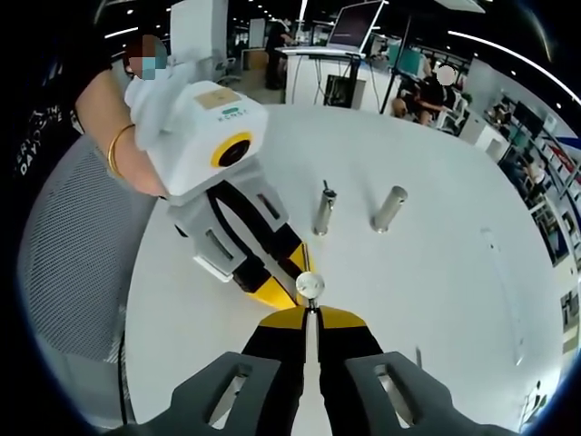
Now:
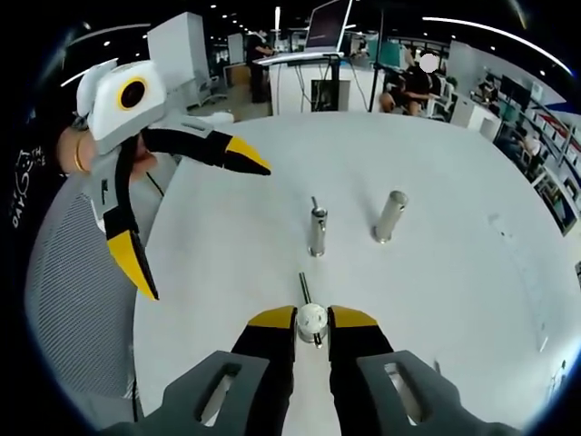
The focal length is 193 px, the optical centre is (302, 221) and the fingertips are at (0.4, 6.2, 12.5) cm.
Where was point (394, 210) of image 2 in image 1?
[394, 203]
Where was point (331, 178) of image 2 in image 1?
[340, 168]
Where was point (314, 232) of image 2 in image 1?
[321, 210]
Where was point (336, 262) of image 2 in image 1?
[336, 242]
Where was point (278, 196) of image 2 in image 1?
[289, 176]
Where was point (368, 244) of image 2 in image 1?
[366, 231]
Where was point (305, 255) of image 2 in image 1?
[308, 232]
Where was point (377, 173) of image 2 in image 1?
[381, 170]
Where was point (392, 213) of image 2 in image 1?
[392, 205]
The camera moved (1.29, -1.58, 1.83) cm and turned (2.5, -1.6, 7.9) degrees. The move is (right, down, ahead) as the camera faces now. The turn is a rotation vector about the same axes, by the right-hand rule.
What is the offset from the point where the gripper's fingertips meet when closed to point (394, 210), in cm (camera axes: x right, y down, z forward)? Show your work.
Same point in image 1: (394, 203)
Lens distortion: too large to triangulate
Depth: about 17.2 cm
Right of the camera: about 8.9 cm
Down from the camera: about -1.0 cm
Offset = (right, down, depth) - fingertips = (8.9, -1.0, 17.2) - (0.4, 6.2, 12.5) = (8.5, -7.2, 4.7) cm
Is that point where the fingertips would close? no
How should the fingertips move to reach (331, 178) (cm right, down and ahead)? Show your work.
Same point in image 1: (340, 168)
Lens distortion: small
With the camera's turn undone = (340, 168) rotated by (-2.5, 1.6, -7.9) degrees = (338, 172)
Parallax in x = 338 - 331 = 7 px, too small to triangulate
Depth: about 28.3 cm
Right of the camera: about 4.4 cm
Down from the camera: about -6.5 cm
Offset = (right, down, depth) - fingertips = (4.4, -6.5, 28.3) - (0.4, 6.2, 12.5) = (4.0, -12.7, 15.8) cm
Is that point where the fingertips would close? no
